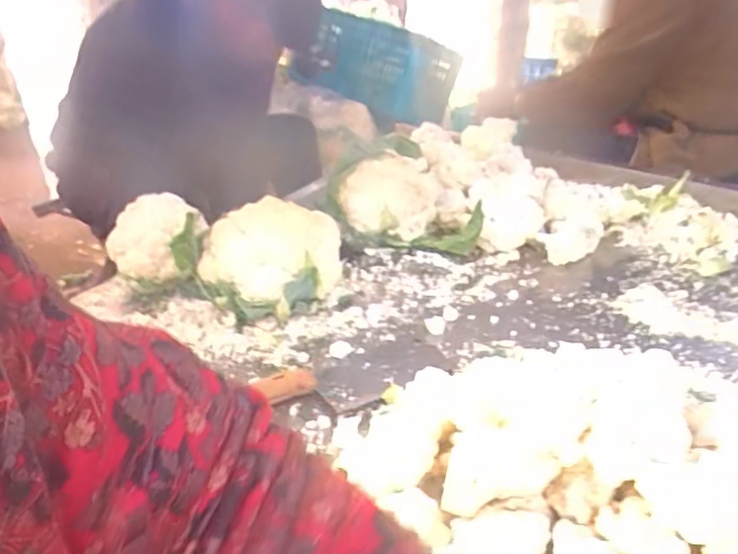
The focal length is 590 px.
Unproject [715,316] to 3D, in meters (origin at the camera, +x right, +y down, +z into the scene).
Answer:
(0.533, 0.060, 0.910)

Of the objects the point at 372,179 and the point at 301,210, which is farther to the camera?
the point at 372,179

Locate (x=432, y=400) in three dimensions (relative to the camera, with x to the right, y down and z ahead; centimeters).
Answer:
(7.2, 13.8, 66.5)

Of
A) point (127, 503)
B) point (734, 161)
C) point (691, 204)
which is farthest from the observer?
point (734, 161)

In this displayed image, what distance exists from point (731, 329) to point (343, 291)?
576mm

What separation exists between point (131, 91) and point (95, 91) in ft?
0.241

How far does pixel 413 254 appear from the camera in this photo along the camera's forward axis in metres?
1.027

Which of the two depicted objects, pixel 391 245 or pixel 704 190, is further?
pixel 704 190

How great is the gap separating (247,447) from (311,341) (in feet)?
1.566

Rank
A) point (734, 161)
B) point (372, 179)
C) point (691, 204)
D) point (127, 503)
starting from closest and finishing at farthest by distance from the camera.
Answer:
point (127, 503) → point (372, 179) → point (691, 204) → point (734, 161)

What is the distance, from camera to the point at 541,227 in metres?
1.066

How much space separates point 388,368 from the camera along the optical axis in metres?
0.746

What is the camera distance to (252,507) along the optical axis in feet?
1.022

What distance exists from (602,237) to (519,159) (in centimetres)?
22.8

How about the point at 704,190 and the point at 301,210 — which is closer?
the point at 301,210

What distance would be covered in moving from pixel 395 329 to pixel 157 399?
57.8 cm

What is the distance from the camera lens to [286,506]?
30.9cm

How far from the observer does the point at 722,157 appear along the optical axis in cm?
131.6

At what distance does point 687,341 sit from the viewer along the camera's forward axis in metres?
0.829

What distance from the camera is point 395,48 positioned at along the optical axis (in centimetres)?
163.6

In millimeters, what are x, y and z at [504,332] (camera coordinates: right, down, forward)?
(191, 79, 839)

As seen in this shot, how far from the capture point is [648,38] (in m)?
1.383
